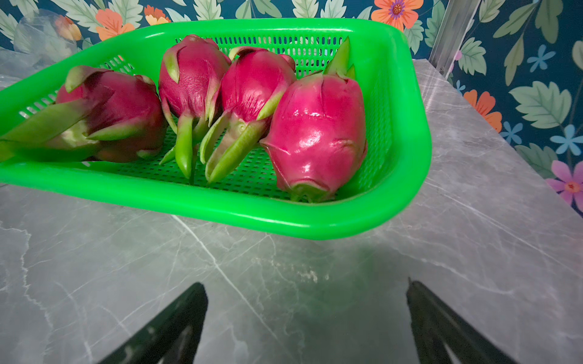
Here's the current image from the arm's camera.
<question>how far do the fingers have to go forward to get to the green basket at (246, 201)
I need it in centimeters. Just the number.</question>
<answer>2.5</answer>
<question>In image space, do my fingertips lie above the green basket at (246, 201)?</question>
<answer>no</answer>
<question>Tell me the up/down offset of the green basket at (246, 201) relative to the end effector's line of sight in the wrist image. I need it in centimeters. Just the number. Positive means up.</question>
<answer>3.1</answer>
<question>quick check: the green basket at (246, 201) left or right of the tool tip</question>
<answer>left</answer>
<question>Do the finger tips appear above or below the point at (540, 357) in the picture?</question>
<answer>above</answer>
